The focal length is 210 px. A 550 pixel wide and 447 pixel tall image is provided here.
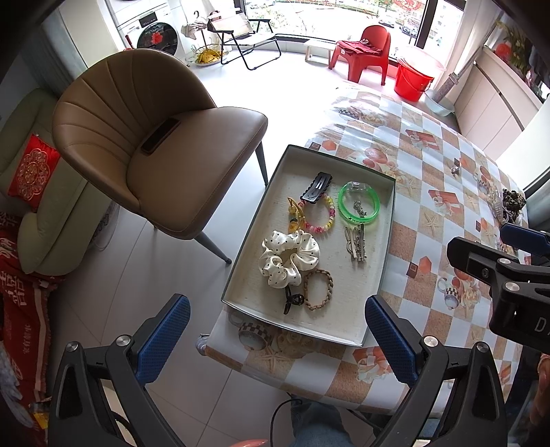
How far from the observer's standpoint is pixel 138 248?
96.9cm

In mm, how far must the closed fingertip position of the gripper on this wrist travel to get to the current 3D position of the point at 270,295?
190

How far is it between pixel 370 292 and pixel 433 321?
0.483 ft

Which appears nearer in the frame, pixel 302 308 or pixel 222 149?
pixel 302 308

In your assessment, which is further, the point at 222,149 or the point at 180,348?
the point at 180,348

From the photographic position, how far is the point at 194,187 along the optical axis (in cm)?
53.1

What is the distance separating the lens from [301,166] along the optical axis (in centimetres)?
38.5

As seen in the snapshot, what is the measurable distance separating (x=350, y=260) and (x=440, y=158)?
1.252 feet

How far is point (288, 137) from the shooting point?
1156 millimetres

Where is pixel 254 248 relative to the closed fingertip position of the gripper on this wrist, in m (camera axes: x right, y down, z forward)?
(-0.035, -0.014, 0.204)

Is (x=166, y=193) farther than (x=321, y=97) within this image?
No

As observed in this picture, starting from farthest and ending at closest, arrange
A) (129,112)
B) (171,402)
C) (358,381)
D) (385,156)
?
(171,402)
(129,112)
(385,156)
(358,381)

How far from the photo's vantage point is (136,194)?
0.552 metres

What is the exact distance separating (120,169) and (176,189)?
0.909 ft

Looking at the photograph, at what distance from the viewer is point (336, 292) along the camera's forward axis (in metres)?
0.308

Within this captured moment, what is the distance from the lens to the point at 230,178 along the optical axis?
570 mm

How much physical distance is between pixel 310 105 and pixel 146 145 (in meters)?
1.106

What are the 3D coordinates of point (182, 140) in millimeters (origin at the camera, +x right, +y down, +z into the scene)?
(-310, -309, 594)

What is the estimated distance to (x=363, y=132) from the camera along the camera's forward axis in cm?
41.9

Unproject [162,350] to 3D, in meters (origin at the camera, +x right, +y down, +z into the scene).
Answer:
(-0.052, 0.052, 0.075)

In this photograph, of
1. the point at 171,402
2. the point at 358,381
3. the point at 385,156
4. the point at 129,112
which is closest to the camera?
the point at 358,381

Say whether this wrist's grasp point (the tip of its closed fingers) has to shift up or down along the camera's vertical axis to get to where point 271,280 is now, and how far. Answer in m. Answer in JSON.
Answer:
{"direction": "down", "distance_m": 0.026}

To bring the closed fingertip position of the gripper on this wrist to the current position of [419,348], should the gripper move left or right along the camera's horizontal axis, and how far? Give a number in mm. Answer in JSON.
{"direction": "right", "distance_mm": 58}

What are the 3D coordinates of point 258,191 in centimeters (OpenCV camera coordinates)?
(-9.3, -21.9, 103.3)

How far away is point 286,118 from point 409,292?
125.4 centimetres

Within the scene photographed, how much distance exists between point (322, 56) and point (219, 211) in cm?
177.3

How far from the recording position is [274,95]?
4.261 feet
